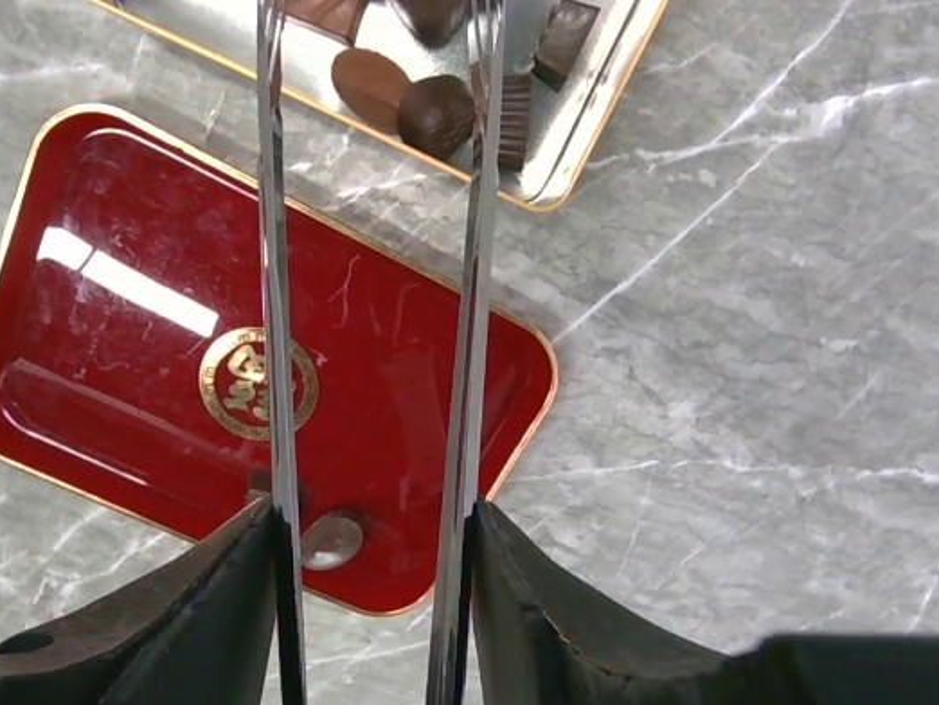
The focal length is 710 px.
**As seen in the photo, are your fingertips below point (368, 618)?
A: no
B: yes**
A: no

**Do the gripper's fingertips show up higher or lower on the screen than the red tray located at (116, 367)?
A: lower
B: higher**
A: lower

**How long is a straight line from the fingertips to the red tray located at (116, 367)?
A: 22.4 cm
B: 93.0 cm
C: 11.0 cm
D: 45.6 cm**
A: 22.4 cm

